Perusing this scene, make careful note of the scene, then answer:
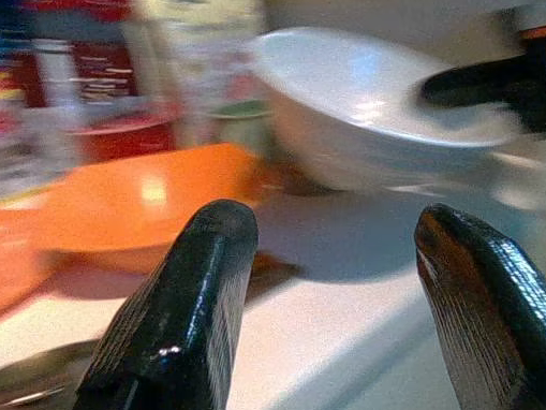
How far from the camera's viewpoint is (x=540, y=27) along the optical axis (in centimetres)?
23.8

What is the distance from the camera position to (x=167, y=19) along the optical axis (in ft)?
1.618

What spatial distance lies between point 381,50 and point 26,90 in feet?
1.319

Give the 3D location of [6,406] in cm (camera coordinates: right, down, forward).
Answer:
(-13.1, 9.9, 22.8)

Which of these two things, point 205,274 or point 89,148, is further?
point 89,148

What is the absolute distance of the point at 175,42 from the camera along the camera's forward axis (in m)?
0.494

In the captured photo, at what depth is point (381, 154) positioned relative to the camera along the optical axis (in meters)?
0.241

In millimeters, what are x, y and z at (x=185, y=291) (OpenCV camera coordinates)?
(-13, 13, 66)

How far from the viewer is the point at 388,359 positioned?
0.979 feet

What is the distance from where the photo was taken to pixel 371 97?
14.01 inches

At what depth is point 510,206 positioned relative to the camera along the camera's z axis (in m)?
0.367

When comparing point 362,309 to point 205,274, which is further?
point 362,309

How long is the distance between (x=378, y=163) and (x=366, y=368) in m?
0.129

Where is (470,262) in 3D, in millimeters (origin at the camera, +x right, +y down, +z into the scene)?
(33, 10, 71)

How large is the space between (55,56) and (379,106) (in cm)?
38.2

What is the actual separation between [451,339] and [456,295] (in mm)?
11

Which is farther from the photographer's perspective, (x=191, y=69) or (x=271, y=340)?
(x=191, y=69)

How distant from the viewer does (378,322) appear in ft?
0.872

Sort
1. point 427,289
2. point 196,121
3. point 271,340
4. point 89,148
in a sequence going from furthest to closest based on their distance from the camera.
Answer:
point 196,121 > point 89,148 > point 271,340 > point 427,289

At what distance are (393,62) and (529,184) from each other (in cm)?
16.4

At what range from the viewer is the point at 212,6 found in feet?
1.750

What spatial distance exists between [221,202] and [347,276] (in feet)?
0.730

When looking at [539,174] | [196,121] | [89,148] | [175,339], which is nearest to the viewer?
[175,339]
